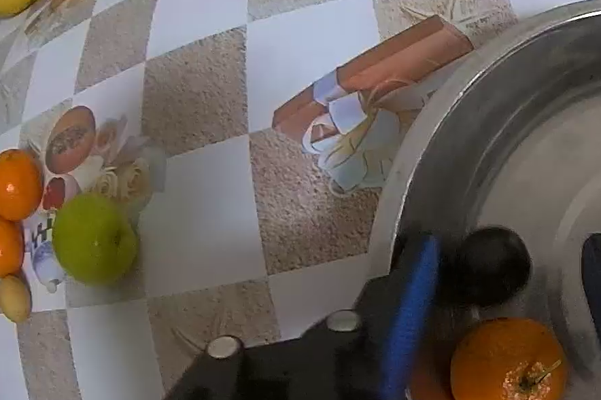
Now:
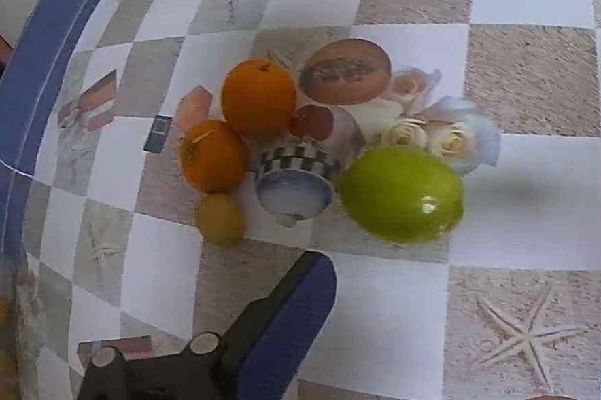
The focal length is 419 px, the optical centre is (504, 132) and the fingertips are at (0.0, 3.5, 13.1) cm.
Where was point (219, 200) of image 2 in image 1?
[9, 283]
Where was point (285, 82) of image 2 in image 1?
[28, 164]
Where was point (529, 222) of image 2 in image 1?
[195, 240]
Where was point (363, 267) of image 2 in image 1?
[94, 317]
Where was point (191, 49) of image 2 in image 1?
out of view
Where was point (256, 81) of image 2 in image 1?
[5, 170]
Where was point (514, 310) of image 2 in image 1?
[200, 333]
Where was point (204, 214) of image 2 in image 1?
[2, 298]
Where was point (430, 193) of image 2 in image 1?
[91, 231]
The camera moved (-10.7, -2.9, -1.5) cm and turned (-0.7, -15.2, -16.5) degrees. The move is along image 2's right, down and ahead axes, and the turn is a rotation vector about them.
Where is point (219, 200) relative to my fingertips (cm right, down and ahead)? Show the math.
Match in image 1: (9, 283)
Lens distortion: too large to triangulate
Estimated depth ~ 16.1 cm
Right of the camera ~ -13.4 cm
Down from the camera ~ 3.2 cm
Offset = (right, down, depth) - fingertips = (-13.4, 3.2, 16.1) - (0.0, 3.5, 13.1) = (-13.4, -0.3, 3.0) cm
Between the fingers? no
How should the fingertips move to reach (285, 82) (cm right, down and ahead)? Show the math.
Match in image 1: (28, 164)
Lens distortion: too large to triangulate
Estimated depth ~ 18.2 cm
Right of the camera ~ -10.7 cm
Down from the camera ~ -2.4 cm
Offset = (right, down, depth) - fingertips = (-10.7, -2.4, 18.2) - (0.0, 3.5, 13.1) = (-10.7, -5.9, 5.1) cm
Between the fingers? no
